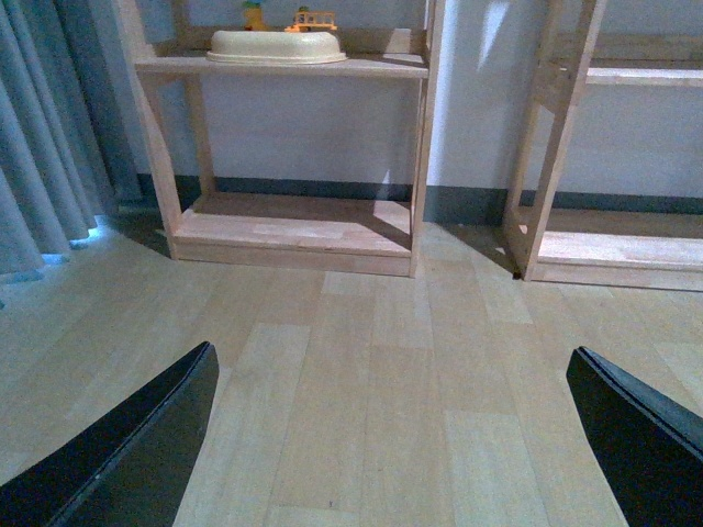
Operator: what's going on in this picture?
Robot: it's a view across a bare floor towards two wooden shelving units against a wall, with a cream domed item and small colourful toy-like things on one of them, a curtain on the left and two dark gripper fingers in front.
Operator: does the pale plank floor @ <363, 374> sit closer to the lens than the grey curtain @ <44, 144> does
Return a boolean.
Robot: true
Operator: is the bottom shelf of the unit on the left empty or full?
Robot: it's empty.
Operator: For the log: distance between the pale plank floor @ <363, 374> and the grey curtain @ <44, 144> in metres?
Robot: 0.906
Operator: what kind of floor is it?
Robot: it's a light wood-look plank floor.
